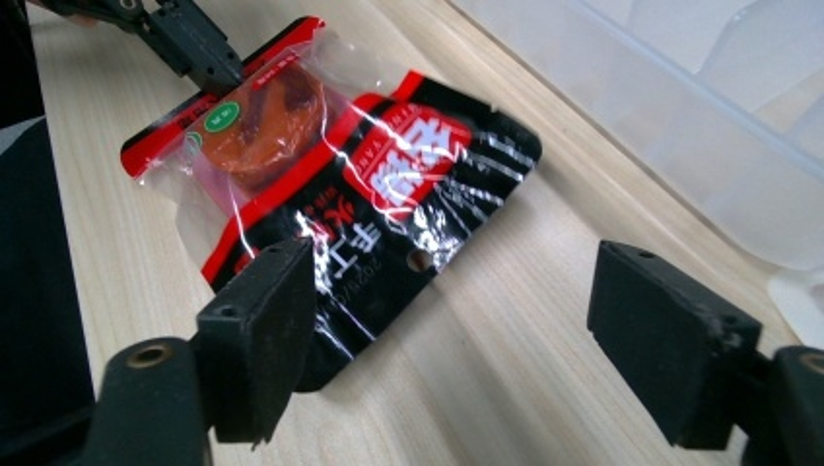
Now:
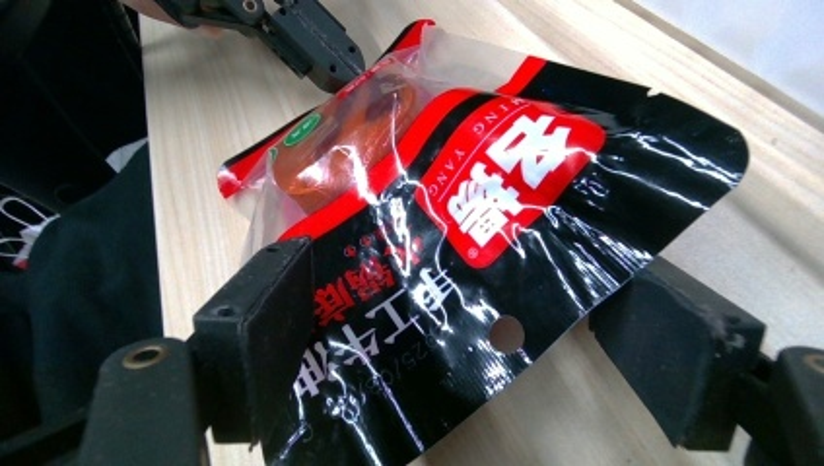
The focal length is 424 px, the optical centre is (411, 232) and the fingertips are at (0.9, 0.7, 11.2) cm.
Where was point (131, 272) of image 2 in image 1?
[22, 251]
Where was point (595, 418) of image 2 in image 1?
[446, 316]
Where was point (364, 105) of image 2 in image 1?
[280, 97]
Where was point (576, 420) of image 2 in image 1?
[435, 319]
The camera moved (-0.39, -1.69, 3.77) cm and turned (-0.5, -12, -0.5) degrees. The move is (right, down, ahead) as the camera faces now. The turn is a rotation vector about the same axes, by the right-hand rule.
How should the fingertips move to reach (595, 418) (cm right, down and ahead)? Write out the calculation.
In image 1: (446, 316)
Lens distortion: small
With the camera's turn undone = (446, 316) rotated by (0.5, 12, 0.5) degrees = (537, 316)
Shift in y = 316 - 418 = -102 px
Pixels from centre = 316 - 232 = 84 px
Depth = (focal length * move down - pixels from centre * move ahead) / shift = (424 * (-1.69) - 84 * 3.77) / (-102) = (-716.56 - 316.68) / (-102) = -1033.24 / (-102) = 10.1 cm
Right of the camera = (x - centre x) * depth / focal length = (595 - 411) * 10.1 / 424 = 4.4 cm
Down from the camera = (y - centre y) * depth / focal length = (418 - 232) * 10.1 / 424 = 4.4 cm
From the fingertips = (right, down, depth) - fingertips = (4.4, 4.4, 10.1) - (0.9, 0.7, 11.2) = (3.5, 3.7, -1.1) cm
If I closed now, would that point be between the fingertips? no
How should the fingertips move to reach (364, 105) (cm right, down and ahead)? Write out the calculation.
In image 1: (280, 97)
Lens distortion: small, but there's too little parallax to triangulate reliably
Depth by eye: about 12.3 cm
Right of the camera = (x - centre x) * depth / focal length = (364 - 411) * 12.3 / 424 = -1.4 cm
Down from the camera = (y - centre y) * depth / focal length = (105 - 232) * 12.3 / 424 = -3.7 cm
From the fingertips = (right, down, depth) - fingertips = (-1.4, -3.7, 12.3) - (0.9, 0.7, 11.2) = (-2.3, -4.4, 1.1) cm
If I closed now, would that point be between the fingertips? no
